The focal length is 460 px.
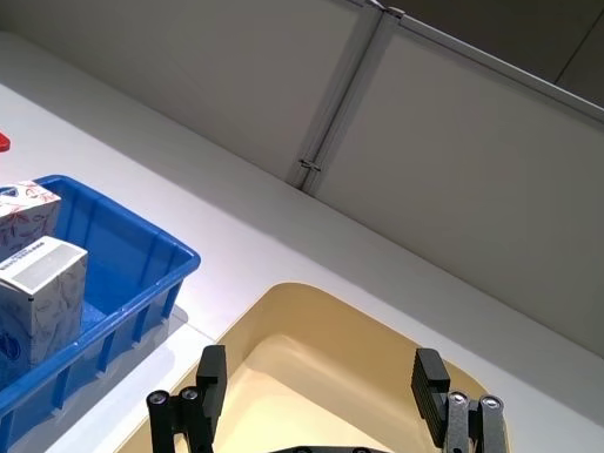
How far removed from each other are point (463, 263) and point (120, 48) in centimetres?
82.0

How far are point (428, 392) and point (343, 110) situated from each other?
2.487ft

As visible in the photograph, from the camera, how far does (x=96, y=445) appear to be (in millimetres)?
321

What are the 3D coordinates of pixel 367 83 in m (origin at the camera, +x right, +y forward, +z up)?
(0.116, 0.836, 0.255)

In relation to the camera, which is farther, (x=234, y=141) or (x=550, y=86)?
(x=234, y=141)

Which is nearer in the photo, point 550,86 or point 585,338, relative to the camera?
point 550,86

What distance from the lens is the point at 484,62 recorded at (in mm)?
771

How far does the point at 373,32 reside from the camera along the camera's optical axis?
31.92 inches

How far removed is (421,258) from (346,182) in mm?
205

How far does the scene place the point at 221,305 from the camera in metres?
0.517

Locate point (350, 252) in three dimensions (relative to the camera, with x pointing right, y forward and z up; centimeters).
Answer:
(8.1, 78.1, -4.5)

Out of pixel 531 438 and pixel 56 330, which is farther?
pixel 531 438

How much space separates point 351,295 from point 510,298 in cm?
38.0

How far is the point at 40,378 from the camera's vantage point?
266 millimetres

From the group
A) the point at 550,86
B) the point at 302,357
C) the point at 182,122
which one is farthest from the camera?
the point at 182,122

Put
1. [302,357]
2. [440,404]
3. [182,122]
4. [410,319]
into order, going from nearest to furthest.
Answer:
[440,404] → [302,357] → [410,319] → [182,122]

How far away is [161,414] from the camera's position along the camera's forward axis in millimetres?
140

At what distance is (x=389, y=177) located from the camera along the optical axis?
87.2 cm

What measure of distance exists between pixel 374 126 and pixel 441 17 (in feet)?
5.349

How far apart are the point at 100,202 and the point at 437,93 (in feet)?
1.943

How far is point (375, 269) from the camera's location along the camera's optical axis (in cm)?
76.6

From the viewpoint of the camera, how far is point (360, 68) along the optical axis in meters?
0.833

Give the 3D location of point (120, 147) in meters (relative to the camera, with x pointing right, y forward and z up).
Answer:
(-0.299, 0.756, 0.131)
